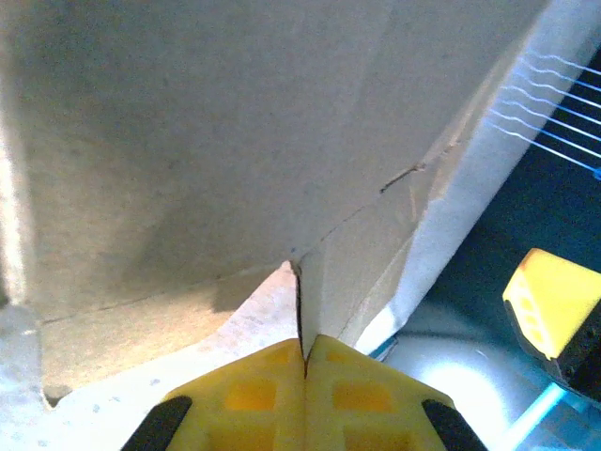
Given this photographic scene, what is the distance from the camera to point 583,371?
0.679ft

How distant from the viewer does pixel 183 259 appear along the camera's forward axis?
7.4cm

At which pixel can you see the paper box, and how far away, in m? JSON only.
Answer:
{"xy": [188, 141], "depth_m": 0.060}

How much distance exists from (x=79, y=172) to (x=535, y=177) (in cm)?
59.4

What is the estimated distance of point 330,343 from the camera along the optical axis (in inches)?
3.13

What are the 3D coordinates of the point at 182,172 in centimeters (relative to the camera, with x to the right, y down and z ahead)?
(-2.0, -0.9, 6.2)

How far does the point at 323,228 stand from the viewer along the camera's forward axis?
0.116 meters

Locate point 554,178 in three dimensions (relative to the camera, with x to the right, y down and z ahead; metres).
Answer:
(0.354, -0.064, 0.504)

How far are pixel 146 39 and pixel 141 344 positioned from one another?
6.3 centimetres

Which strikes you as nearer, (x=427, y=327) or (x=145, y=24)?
(x=145, y=24)

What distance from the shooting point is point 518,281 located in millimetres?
203

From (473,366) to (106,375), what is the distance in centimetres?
59.7

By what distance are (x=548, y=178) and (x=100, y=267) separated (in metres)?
0.592

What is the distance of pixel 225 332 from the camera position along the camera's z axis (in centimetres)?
10.9

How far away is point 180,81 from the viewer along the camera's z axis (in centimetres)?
5.3

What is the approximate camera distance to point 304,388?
0.212ft

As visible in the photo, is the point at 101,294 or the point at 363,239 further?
the point at 363,239

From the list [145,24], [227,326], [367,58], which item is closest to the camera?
[145,24]
